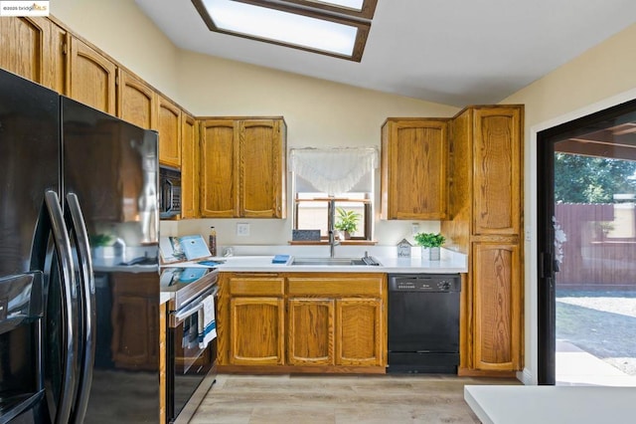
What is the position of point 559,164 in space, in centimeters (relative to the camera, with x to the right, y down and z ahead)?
(171, -33, 243)

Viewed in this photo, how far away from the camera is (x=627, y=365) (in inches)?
79.4

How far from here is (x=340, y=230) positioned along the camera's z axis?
11.5 ft

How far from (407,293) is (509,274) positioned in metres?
0.80

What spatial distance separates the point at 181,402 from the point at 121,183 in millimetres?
1485

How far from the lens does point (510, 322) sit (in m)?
2.70

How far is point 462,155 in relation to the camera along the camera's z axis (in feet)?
9.32

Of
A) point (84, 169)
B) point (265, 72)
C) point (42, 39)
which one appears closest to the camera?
point (84, 169)

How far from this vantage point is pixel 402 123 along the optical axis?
121 inches

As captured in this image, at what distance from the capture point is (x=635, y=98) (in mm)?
1779

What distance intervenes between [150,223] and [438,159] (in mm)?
2486

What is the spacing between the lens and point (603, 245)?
210cm

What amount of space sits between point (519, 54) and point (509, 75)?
1.08 feet

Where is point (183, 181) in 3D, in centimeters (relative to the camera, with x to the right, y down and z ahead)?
(-110, -25, 279)

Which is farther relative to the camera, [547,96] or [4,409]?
[547,96]

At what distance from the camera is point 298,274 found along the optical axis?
2797 millimetres

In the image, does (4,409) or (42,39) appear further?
(42,39)

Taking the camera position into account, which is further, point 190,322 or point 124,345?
point 190,322

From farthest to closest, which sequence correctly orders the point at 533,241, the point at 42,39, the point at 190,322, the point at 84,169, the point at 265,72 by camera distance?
the point at 265,72 > the point at 533,241 > the point at 190,322 > the point at 42,39 > the point at 84,169

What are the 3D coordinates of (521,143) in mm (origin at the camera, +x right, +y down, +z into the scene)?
(1596, -535, 2689)

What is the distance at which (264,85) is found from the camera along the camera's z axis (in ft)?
11.2

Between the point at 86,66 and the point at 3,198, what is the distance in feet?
4.08

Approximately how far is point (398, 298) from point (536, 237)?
112 cm
